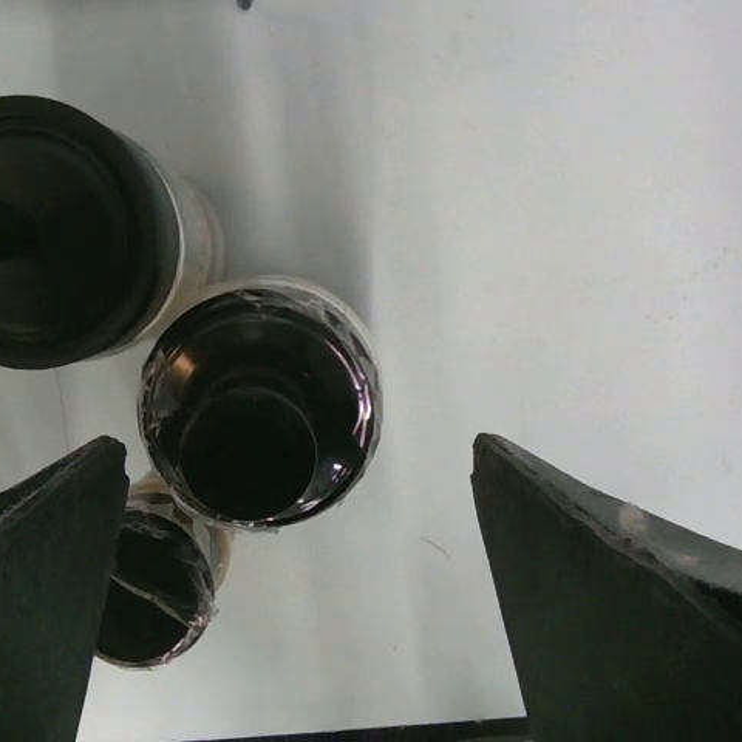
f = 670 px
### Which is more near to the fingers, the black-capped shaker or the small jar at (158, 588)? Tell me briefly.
Closer one's the small jar.

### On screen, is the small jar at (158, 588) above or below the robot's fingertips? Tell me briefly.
The small jar at (158, 588) appears below the robot's fingertips in the camera image.

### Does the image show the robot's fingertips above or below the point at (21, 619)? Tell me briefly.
The robot's fingertips appear above the point at (21, 619) in the image.

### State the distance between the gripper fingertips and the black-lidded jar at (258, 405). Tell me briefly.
My estimate: 0.03 metres.

